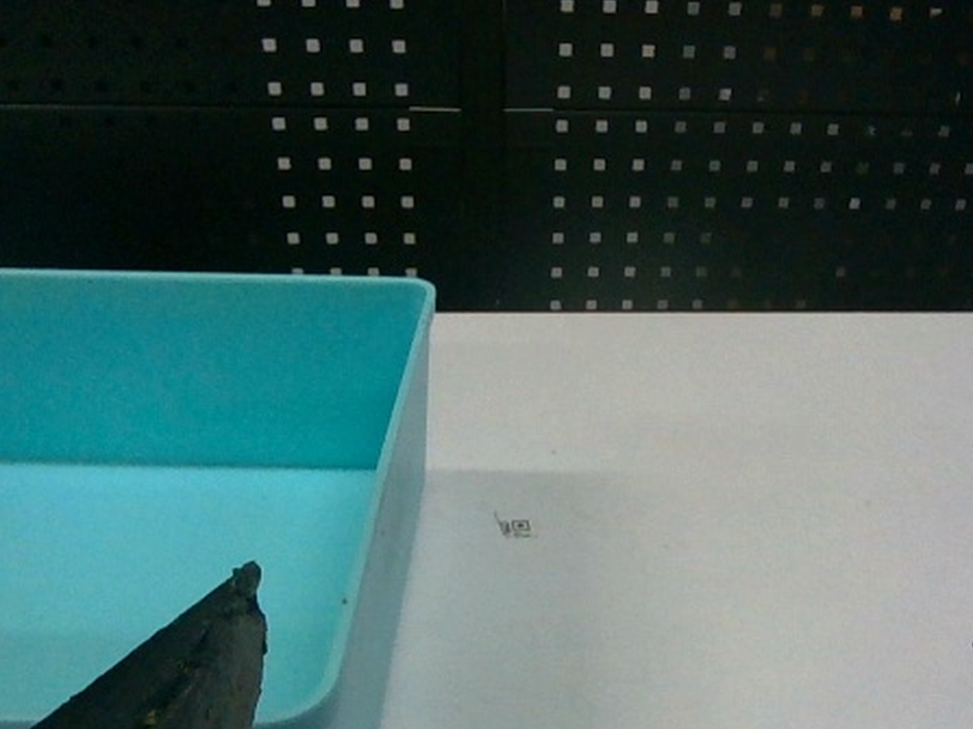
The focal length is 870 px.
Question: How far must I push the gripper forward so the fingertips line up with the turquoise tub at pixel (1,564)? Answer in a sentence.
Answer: To be level with the turquoise tub at pixel (1,564), the gripper must still advance 211 mm.

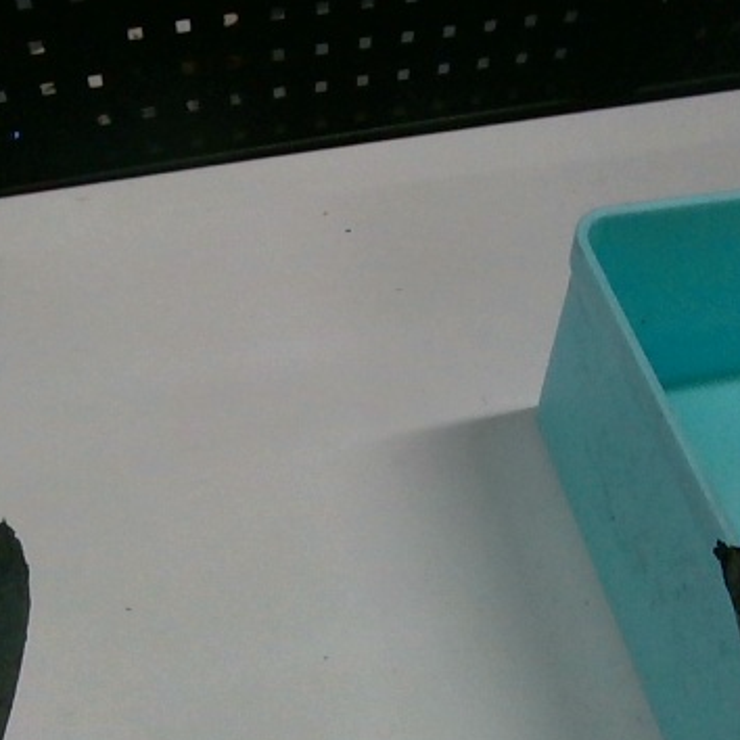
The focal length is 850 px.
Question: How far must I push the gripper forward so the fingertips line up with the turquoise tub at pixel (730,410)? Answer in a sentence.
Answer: To be level with the turquoise tub at pixel (730,410), the gripper must still advance 210 mm.

